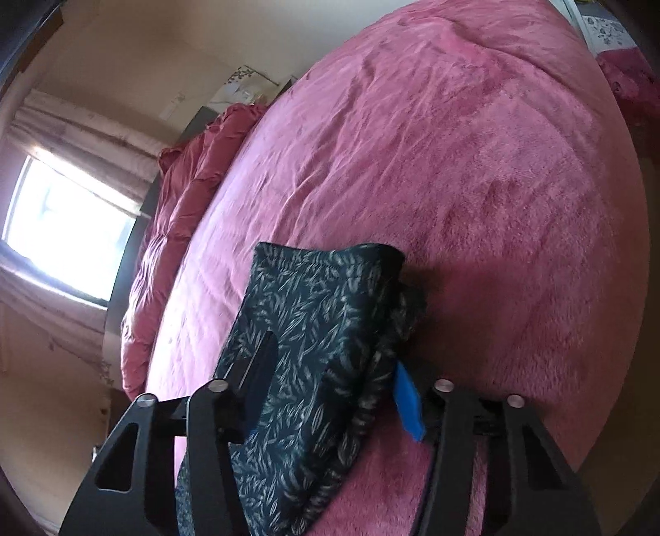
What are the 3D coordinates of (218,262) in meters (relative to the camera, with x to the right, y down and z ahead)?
(-0.183, -0.023, 0.389)

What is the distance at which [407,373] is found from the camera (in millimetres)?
81

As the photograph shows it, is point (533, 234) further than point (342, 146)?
No

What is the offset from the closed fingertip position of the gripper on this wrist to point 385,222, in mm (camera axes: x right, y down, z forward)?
(29, -67, 10)

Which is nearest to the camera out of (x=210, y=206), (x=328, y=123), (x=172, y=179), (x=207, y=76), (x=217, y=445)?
(x=217, y=445)

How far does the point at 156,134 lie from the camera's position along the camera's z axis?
59.02 inches

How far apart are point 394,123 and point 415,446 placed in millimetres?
203

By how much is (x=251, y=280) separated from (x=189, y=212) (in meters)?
1.00

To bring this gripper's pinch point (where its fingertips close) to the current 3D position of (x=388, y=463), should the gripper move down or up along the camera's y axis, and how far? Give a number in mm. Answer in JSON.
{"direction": "down", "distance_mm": 39}

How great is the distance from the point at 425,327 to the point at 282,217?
0.19m

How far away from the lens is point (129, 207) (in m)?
1.45

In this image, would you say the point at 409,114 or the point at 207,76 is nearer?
the point at 409,114

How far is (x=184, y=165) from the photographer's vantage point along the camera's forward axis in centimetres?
122.2

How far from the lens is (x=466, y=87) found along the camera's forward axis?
0.12 meters

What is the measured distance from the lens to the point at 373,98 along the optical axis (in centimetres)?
20.8

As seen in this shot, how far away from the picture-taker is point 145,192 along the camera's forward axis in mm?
1502

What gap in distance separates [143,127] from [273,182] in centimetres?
215.9

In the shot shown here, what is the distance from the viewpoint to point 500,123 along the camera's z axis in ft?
0.31

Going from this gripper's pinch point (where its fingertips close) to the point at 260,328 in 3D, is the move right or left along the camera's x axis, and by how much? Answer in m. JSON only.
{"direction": "left", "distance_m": 0.051}

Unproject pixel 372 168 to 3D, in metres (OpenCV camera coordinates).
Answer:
(0.029, -0.076, 0.167)

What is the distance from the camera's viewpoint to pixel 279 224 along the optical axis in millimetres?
248

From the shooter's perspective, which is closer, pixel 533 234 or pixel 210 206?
pixel 533 234

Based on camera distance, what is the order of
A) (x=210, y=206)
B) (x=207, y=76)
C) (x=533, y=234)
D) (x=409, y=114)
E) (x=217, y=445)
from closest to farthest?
(x=217, y=445), (x=533, y=234), (x=409, y=114), (x=210, y=206), (x=207, y=76)

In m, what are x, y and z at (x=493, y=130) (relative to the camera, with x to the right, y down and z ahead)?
(0.086, -0.078, 0.099)

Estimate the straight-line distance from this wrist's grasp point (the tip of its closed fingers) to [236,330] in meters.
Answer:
0.10

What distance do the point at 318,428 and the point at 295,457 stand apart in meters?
0.02

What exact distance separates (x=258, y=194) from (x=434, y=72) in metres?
0.28
